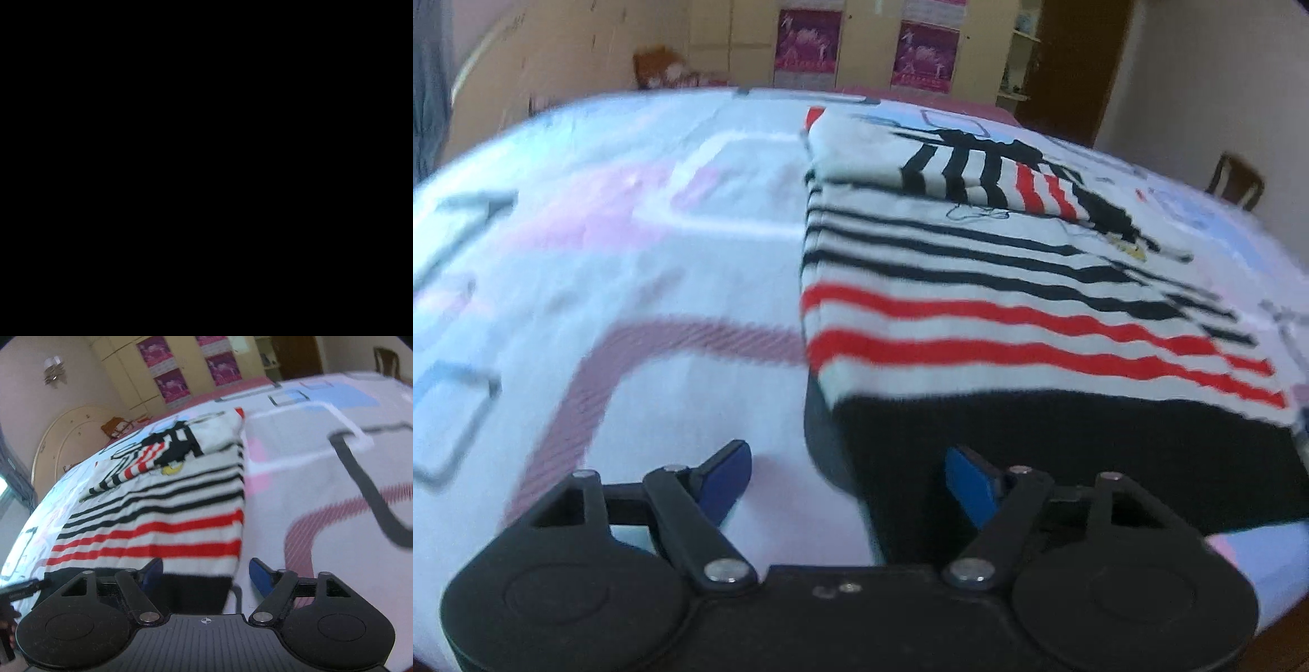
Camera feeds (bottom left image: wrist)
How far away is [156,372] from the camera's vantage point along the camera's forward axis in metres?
2.051

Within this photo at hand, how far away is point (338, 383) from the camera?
1.353ft

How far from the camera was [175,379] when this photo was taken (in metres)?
2.140

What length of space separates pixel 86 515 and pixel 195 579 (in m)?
0.375

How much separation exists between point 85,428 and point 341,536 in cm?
221.6

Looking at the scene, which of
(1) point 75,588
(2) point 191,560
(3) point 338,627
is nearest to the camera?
(3) point 338,627

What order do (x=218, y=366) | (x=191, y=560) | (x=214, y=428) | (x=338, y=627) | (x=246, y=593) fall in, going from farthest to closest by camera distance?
(x=218, y=366)
(x=214, y=428)
(x=191, y=560)
(x=246, y=593)
(x=338, y=627)

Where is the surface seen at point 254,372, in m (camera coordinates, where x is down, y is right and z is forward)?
(-1.948, 0.684, 2.059)

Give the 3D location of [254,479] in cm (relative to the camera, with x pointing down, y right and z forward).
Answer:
(-5.2, 7.3, 27.0)

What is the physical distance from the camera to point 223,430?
0.418 metres

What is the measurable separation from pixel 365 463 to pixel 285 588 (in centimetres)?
24.8

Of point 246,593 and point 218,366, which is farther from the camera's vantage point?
point 218,366

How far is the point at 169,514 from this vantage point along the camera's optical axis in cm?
28.7

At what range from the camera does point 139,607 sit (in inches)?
2.49

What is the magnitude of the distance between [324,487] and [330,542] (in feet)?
0.261

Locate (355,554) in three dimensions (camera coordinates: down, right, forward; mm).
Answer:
(37, 143, 140)

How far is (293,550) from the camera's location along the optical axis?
17.6 centimetres

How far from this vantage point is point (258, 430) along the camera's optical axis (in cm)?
36.1

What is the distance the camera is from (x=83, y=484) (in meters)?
0.643

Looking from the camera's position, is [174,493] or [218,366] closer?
[174,493]

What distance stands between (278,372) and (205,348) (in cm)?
119.9

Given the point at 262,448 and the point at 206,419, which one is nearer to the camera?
the point at 262,448

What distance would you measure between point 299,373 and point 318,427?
3142 mm
